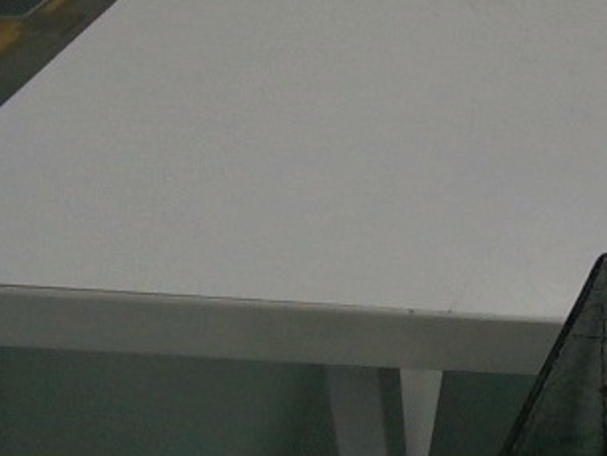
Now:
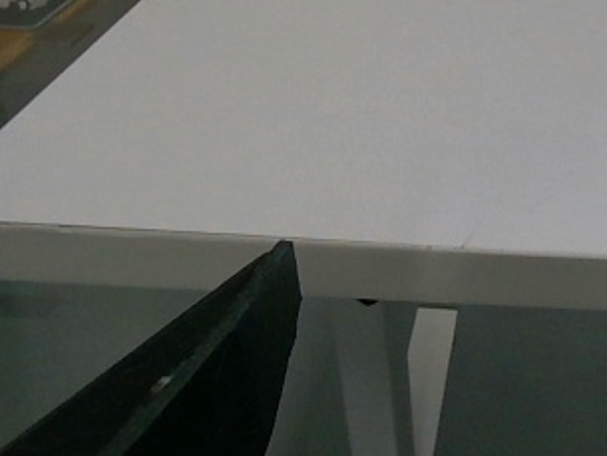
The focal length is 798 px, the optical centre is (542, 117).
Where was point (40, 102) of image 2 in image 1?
out of view
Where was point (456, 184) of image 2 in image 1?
[445, 232]
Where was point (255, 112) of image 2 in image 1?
[224, 144]
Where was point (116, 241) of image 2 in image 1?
[58, 303]
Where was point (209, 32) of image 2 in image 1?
[179, 50]
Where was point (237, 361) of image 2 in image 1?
on the gripper
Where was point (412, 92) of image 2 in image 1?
[398, 121]
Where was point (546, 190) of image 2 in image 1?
[545, 240]
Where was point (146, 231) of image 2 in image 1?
[92, 292]
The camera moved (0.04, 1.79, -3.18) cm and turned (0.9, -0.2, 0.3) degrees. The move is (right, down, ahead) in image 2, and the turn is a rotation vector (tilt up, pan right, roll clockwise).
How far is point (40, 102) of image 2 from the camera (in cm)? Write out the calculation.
Same point in image 1: out of view, so can't triangulate
Estimated depth ≈ 32.9 cm
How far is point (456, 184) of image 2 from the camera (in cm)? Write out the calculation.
Same point in image 1: (445, 232)
Lens distortion: small
Corrected for the turn = (445, 232) rotated by (-0.9, 0.2, -0.3) degrees = (448, 245)
Shift in y = 245 − 184 = 61 px
Pixels from centre = 245 − 117 = 128 px
Depth = (focal length × move down − pixels from centre × move ahead) / shift = (798 × 1.79 − 128 × (-3.18)) / 61 = (1428.42 − (-407.04)) / 61 = 1835.46 / 61 = 30.1 cm
